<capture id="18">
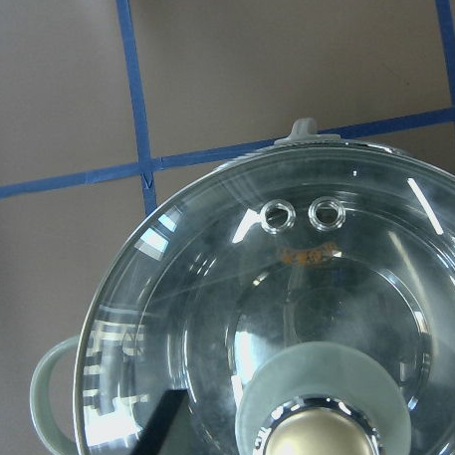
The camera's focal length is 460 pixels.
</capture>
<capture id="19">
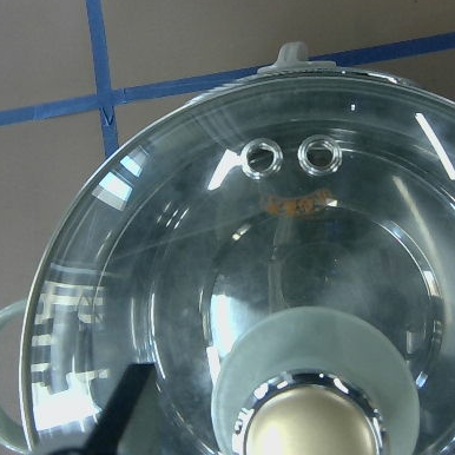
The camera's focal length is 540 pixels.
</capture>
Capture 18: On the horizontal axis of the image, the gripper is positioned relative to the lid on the left.
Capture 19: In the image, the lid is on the right.
